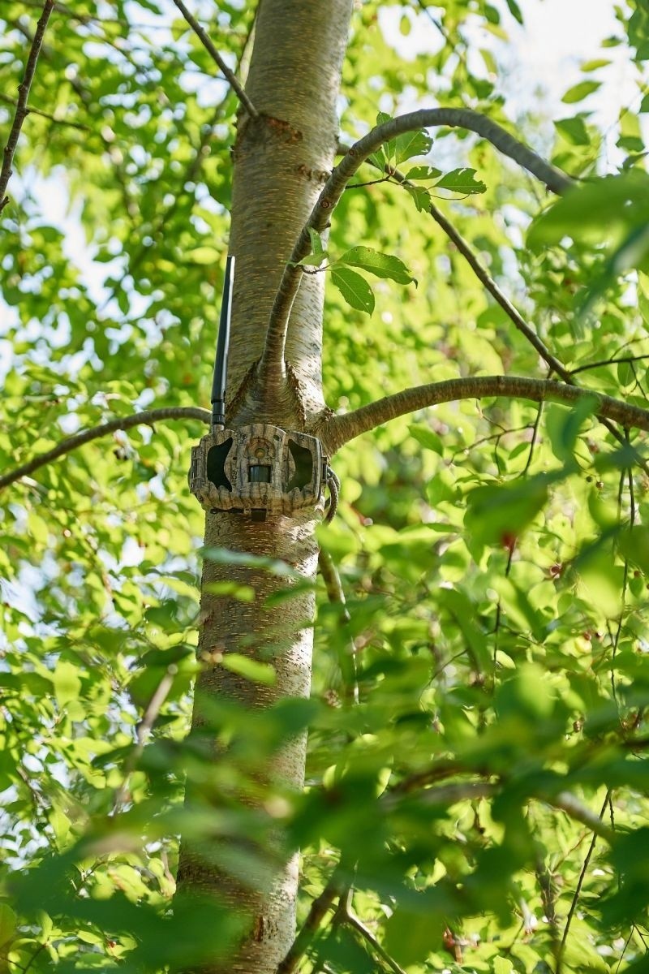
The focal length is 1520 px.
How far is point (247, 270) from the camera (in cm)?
191.0
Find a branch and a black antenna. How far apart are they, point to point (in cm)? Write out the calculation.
Branch: pixel (350, 170), depth ≈ 159.6 cm
Black antenna: pixel (222, 347), depth ≈ 182.4 cm
Gap across the image ≈ 22.4 cm
Depth gap = 182.4 - 159.6 = 22.8 cm
Total distance = √(gap across the image² + depth gap²) = √(22.4² + 22.8²) = 32.0 cm
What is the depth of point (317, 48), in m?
2.044
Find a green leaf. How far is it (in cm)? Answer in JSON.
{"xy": [504, 510], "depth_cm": 106.7}
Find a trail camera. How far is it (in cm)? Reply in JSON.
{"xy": [255, 456], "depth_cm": 170.5}
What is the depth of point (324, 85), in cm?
203.5
